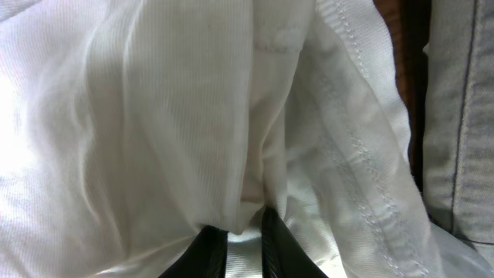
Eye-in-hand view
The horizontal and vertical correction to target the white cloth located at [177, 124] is 20 millimeters left and 43 millimeters up.
